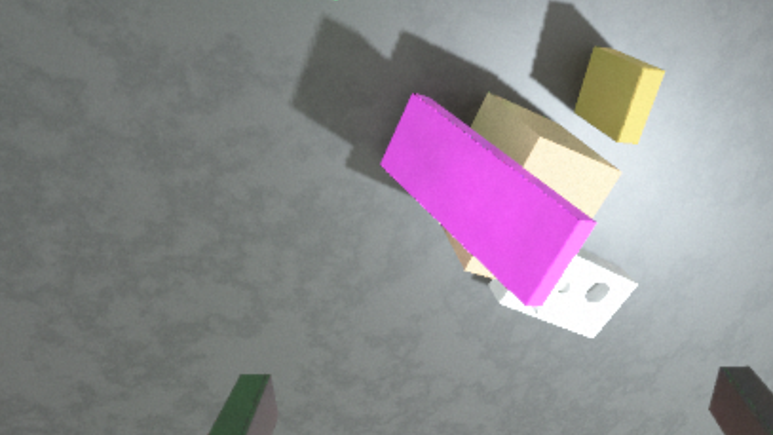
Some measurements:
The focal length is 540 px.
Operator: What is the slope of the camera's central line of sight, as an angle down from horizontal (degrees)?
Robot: 59
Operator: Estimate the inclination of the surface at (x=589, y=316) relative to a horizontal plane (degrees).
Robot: 0
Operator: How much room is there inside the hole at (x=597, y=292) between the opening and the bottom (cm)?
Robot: 1.5
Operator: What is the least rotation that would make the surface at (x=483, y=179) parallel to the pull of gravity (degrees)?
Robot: 23
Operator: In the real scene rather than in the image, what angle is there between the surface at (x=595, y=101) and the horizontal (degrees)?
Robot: 90
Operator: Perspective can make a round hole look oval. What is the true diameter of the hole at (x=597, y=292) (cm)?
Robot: 2.1
